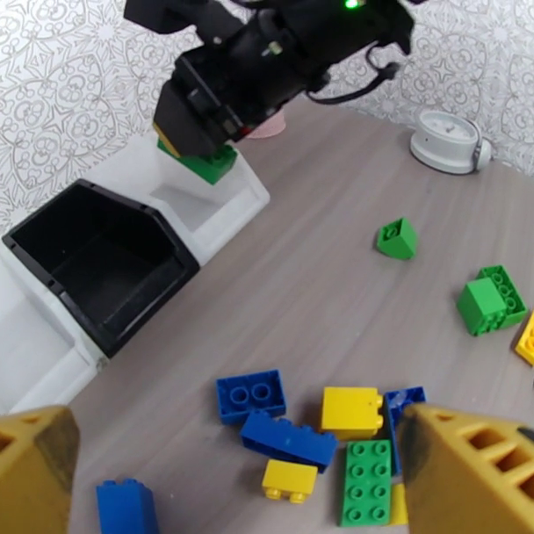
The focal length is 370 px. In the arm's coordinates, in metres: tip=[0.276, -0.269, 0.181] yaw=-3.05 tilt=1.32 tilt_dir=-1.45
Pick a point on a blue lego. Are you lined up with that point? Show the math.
Blue lego: pixel (245, 393)
Where the gripper would land, going straight down: (261, 510)
Gap right in the image ≈ -0.008 m
Gap up in the image ≈ 0.089 m
Image right, in the arm's axes = (cos(yaw), sin(yaw)) = (cos(-3.05), sin(-3.05)) = (-0.996, -0.091)
Image up, in the arm's axes = (-sin(yaw), cos(yaw)) = (0.091, -0.996)
Move = gap right × image right + gap up × image up = -0.008 × (-0.996, -0.091) + 0.089 × (0.091, -0.996) = (0.016, -0.088) m
Goal = tip + move = (0.276, -0.269) + (0.016, -0.088) = (0.292, -0.357) m
Distance to move = √(0.016² + (-0.088)²) = 0.089 m
Lined up (within 0.02 m)? 0.089 ≥ 0.02, so no
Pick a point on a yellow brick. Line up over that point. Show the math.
Yellow brick: pixel (286, 479)
Where the gripper would land, going straight down: (261, 510)
Gap right in the image ≈ 0.018 m
Gap up in the image ≈ 0.016 m
Image right, in the arm's axes = (cos(yaw), sin(yaw)) = (cos(-3.05), sin(-3.05)) = (-0.996, -0.091)
Image up, in the arm's axes = (-sin(yaw), cos(yaw)) = (0.091, -0.996)
Move = gap right × image right + gap up × image up = 0.018 × (-0.996, -0.091) + 0.016 × (0.091, -0.996) = (-0.016, -0.018) m
Goal = tip + move = (0.276, -0.269) + (-0.016, -0.018) = (0.260, -0.287) m
Distance to move = √((-0.016)² + (-0.018)²) = 0.024 m
Lined up already (within 0.02 m)? 0.024 ≥ 0.02, so no
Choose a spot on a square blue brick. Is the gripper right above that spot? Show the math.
Square blue brick: pixel (396, 399)
Where the gripper would land, going straight down: (261, 510)
Gap right in the image ≈ 0.103 m
Gap up in the image ≈ 0.066 m
Image right, in the arm's axes = (cos(yaw), sin(yaw)) = (cos(-3.05), sin(-3.05)) = (-0.996, -0.091)
Image up, in the arm's axes = (-sin(yaw), cos(yaw)) = (0.091, -0.996)
Move = gap right × image right + gap up × image up = 0.103 × (-0.996, -0.091) + 0.066 × (0.091, -0.996) = (-0.097, -0.075) m
Goal = tip + move = (0.276, -0.269) + (-0.097, -0.075) = (0.179, -0.344) m
Distance to move = √((-0.097)² + (-0.075)²) = 0.123 m
Lined up (within 0.02 m)? 0.123 ≥ 0.02, so no
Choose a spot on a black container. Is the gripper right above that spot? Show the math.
Black container: pixel (106, 253)
Where the gripper would land, going straight down: (261, 510)
Gap right in the image ≈ -0.163 m
Gap up in the image ≈ 0.273 m
Image right, in the arm's axes = (cos(yaw), sin(yaw)) = (cos(-3.05), sin(-3.05)) = (-0.996, -0.091)
Image up, in the arm's axes = (-sin(yaw), cos(yaw)) = (0.091, -0.996)
Move = gap right × image right + gap up × image up = -0.163 × (-0.996, -0.091) + 0.273 × (0.091, -0.996) = (0.187, -0.257) m
Goal = tip + move = (0.276, -0.269) + (0.187, -0.257) = (0.463, -0.526) m
Distance to move = √(0.187² + (-0.257)²) = 0.318 m
Lined up (within 0.02 m)? 0.318 ≥ 0.02, so no
